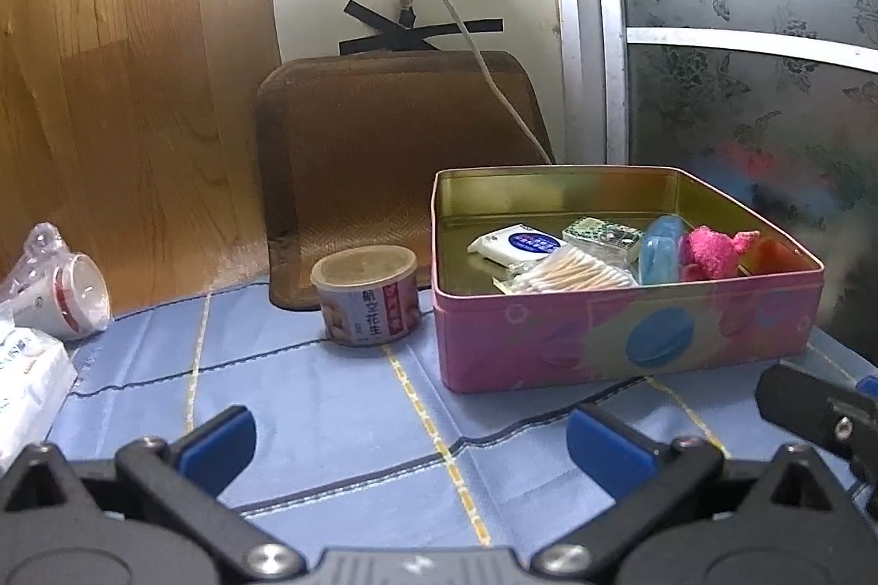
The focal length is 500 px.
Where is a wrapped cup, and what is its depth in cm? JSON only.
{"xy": [65, 293], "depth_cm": 41.5}
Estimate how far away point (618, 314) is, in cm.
28.1
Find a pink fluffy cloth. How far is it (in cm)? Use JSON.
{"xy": [709, 252], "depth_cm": 36.8}
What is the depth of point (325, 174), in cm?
55.1
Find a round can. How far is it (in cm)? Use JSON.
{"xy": [366, 306], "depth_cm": 36.1}
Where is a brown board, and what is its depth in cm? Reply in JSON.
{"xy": [398, 156], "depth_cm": 56.4}
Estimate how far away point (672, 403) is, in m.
0.274
